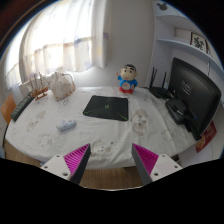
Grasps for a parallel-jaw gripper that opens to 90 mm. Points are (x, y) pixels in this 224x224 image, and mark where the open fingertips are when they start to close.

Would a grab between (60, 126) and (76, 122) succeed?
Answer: No

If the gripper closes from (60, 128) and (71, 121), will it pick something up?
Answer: No

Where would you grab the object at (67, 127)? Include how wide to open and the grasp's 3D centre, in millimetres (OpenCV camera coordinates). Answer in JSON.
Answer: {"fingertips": [[65, 119], [71, 130]], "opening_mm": 87, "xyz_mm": [-219, 65, 398]}

